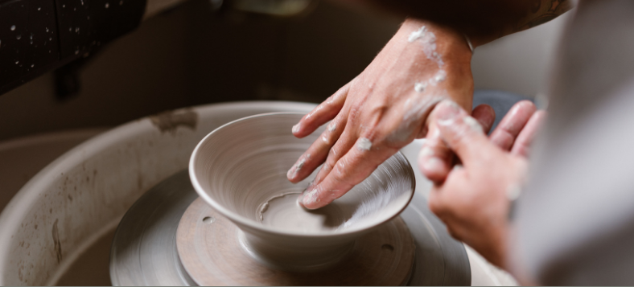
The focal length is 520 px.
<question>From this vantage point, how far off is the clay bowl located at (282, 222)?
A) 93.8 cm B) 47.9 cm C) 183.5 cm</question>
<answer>B)</answer>
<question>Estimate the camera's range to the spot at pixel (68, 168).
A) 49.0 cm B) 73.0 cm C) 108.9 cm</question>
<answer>A)</answer>
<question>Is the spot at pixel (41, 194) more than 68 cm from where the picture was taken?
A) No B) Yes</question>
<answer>A)</answer>
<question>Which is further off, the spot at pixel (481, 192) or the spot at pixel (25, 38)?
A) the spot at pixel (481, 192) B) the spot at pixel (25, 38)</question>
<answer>B)</answer>
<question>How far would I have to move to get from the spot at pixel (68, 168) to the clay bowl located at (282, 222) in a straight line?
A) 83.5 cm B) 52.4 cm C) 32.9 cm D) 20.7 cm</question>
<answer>D)</answer>
